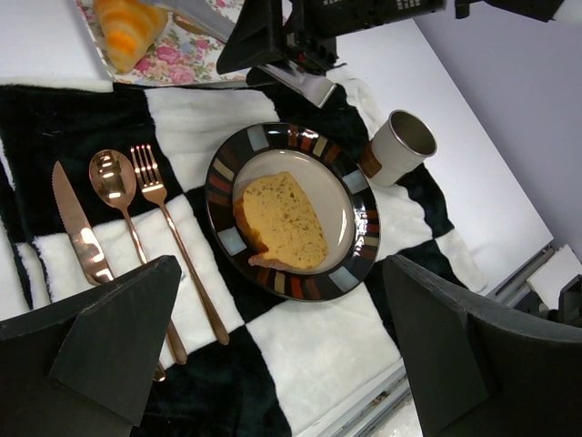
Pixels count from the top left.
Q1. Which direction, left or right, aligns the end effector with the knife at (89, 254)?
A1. left

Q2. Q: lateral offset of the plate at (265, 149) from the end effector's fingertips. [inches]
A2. left by 1.0 inches

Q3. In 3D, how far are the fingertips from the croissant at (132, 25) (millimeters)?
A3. 377 millimeters

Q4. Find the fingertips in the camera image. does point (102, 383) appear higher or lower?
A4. lower

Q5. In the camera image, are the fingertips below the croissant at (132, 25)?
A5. yes

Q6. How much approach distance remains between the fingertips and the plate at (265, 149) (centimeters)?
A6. 25.5 centimeters

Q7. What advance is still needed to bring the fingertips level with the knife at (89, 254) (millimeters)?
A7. 89 millimeters

